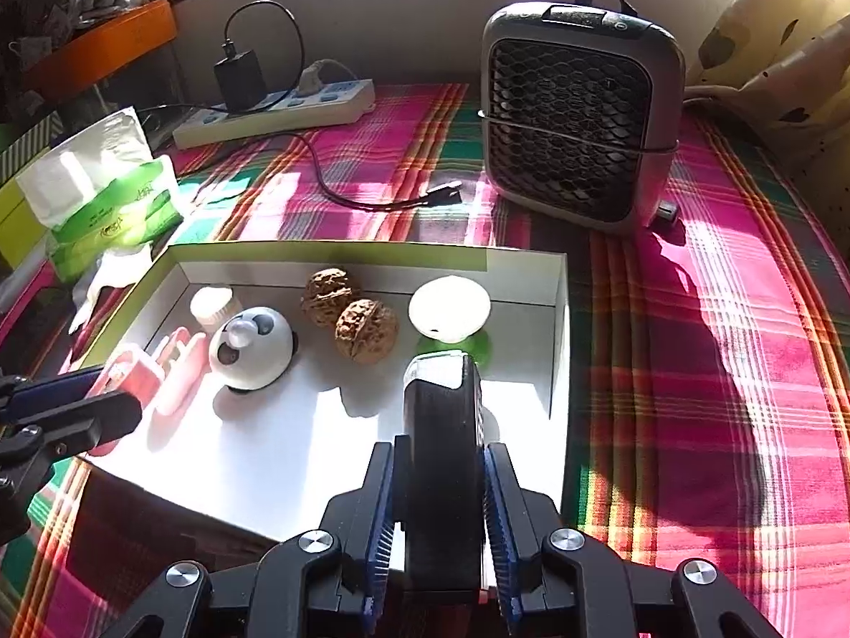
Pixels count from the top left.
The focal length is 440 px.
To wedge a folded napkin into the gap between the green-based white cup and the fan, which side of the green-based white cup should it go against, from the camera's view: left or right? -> right
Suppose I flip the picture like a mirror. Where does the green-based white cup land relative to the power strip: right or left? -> left
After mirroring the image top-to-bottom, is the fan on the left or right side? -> right
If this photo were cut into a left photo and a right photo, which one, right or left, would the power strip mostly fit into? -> left
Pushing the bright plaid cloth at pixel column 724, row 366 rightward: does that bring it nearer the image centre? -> no
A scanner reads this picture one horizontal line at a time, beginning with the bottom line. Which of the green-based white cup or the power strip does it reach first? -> the green-based white cup
